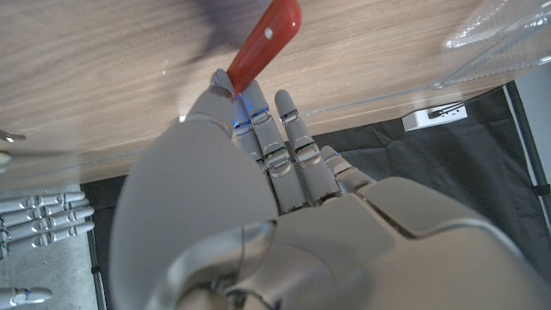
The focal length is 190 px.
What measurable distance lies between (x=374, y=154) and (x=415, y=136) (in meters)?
0.138

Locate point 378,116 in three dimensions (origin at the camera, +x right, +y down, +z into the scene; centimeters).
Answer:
(30.9, -11.6, 55.4)

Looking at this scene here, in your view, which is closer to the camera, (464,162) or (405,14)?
(405,14)

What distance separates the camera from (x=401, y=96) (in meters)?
0.414

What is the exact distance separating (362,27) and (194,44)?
0.505 ft

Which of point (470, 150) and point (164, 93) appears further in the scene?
point (470, 150)

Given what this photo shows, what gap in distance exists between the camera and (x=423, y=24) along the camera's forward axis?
19.1cm

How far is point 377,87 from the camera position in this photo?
33.3 cm

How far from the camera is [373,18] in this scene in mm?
172

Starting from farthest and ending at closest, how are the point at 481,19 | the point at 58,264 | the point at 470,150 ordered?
the point at 58,264 → the point at 470,150 → the point at 481,19

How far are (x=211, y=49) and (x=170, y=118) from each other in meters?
0.170

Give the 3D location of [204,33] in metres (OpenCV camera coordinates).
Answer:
(-0.054, -0.094, 0.154)

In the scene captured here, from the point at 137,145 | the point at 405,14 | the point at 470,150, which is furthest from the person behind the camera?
the point at 470,150

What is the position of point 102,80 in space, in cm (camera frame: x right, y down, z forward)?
(-16.6, -7.2, 18.8)

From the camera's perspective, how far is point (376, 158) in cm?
63.7

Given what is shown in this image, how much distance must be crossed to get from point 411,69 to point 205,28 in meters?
0.296

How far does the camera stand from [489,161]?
1.916ft

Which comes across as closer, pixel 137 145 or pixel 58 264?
pixel 137 145

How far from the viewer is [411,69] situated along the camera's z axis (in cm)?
28.7

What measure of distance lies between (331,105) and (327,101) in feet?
0.108

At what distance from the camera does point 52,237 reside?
30.5 cm

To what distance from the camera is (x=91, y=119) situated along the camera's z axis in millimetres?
260

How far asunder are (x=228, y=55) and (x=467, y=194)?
0.784 metres
